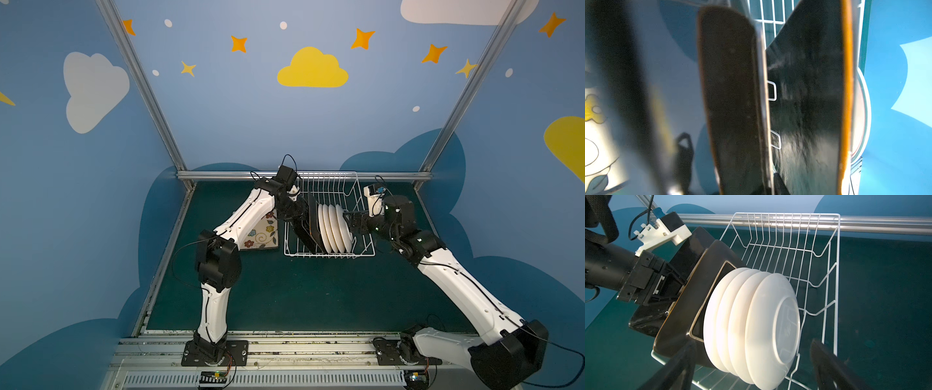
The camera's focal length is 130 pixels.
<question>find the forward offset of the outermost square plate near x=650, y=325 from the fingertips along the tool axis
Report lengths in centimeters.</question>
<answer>8.5</answer>
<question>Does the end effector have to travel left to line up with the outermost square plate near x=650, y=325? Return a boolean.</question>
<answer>True</answer>
